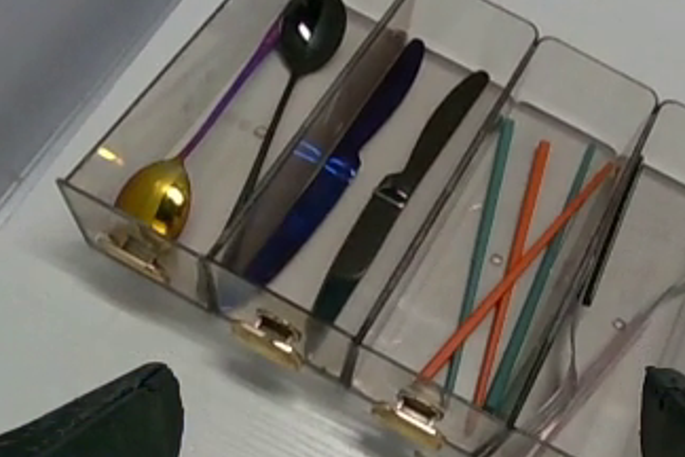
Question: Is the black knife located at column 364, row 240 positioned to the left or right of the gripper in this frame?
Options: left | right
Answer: left

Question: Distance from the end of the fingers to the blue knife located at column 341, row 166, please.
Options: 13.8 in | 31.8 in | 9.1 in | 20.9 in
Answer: 13.8 in

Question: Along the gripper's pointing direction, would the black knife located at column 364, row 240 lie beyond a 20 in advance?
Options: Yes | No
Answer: No

